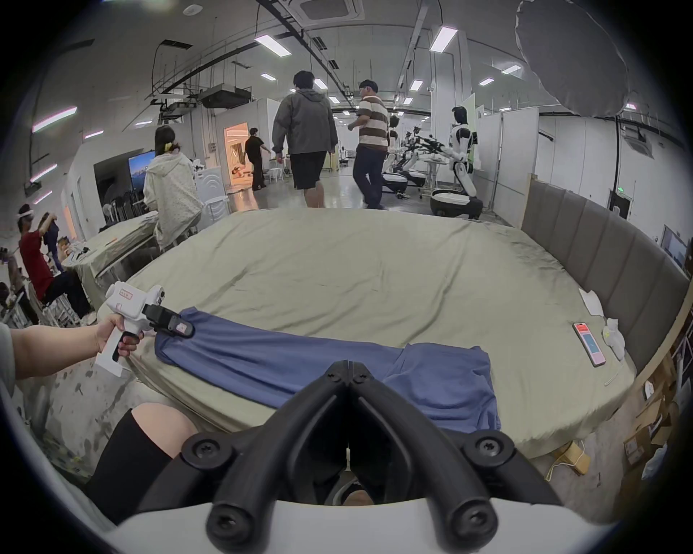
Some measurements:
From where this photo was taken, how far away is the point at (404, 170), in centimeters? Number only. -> 458.6
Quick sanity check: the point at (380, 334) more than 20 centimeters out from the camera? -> Yes
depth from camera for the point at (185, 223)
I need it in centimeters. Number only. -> 112.7
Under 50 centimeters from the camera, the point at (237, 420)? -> Yes
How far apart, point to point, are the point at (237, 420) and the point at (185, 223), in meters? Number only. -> 1.436
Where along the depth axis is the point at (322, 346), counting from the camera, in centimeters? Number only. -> 34.5
